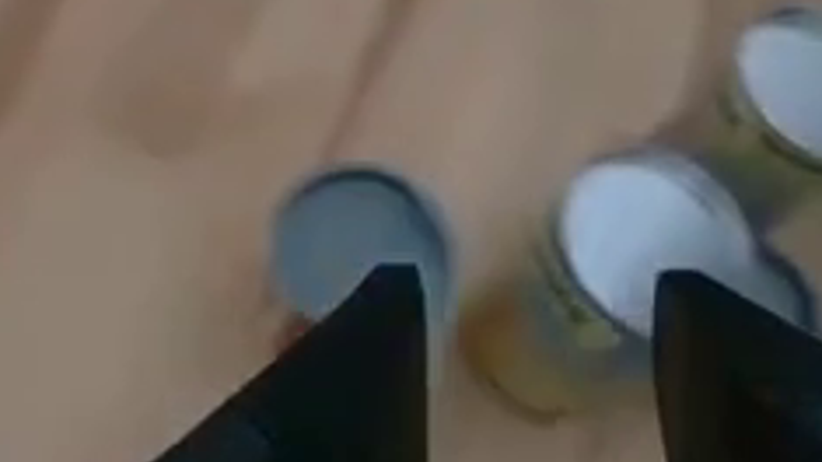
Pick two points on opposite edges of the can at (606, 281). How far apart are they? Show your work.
Actual size ~ 10.8 cm
Endpoints: (503, 395), (704, 176)
Size in pixels = sqrt((704 - 503)**2 + (395 - 176)**2) = 297 px
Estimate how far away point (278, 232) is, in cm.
37.2
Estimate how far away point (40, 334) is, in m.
0.386
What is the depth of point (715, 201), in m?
0.382
